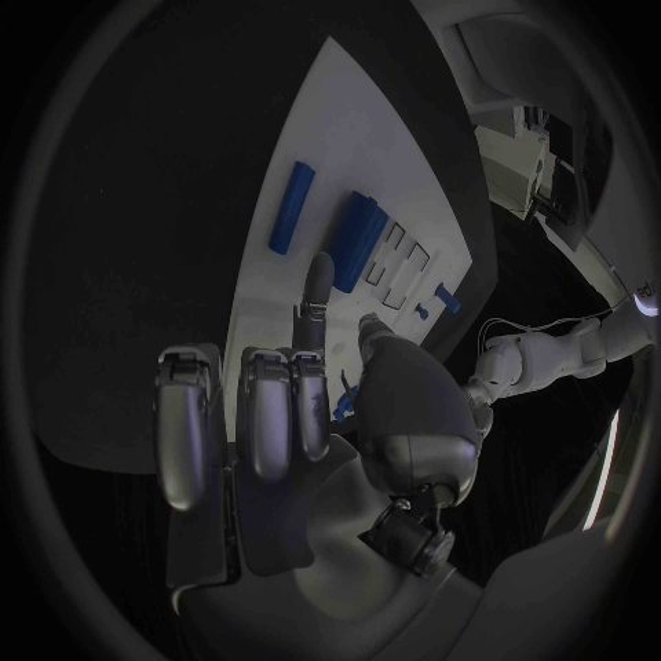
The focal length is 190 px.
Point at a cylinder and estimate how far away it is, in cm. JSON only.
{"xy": [353, 238], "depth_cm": 12.8}
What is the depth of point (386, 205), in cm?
15.5
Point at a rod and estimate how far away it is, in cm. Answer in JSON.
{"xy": [291, 207], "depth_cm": 10.7}
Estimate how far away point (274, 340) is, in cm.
16.9
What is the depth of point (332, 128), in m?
0.10
